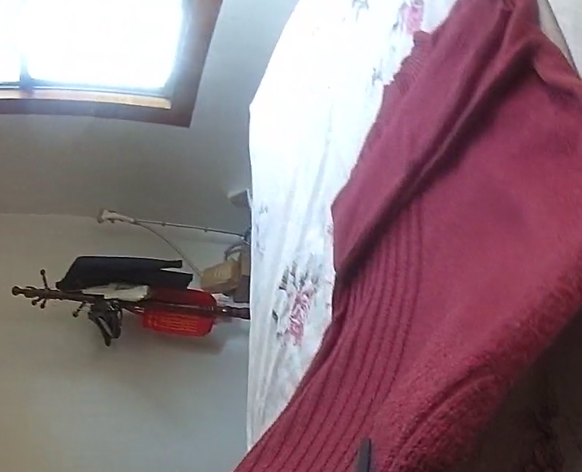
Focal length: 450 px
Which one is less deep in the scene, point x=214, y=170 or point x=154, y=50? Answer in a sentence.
Comparing point x=214, y=170 with point x=154, y=50, the nearer to the camera is point x=154, y=50.

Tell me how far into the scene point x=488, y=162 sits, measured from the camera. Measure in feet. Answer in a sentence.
The distance between the lens and point x=488, y=162 is 1 ft.

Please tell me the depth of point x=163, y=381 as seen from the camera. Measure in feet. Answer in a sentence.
Point x=163, y=381 appears at a camera distance of 8 ft.

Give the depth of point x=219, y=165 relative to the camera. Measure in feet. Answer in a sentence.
The camera sees point x=219, y=165 at a depth of 9 ft.

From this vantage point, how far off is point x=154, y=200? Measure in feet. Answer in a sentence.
The distance from the camera to point x=154, y=200 is 10 ft.

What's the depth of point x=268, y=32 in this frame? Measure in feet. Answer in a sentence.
Seen from the camera, point x=268, y=32 lies at a depth of 7 ft.

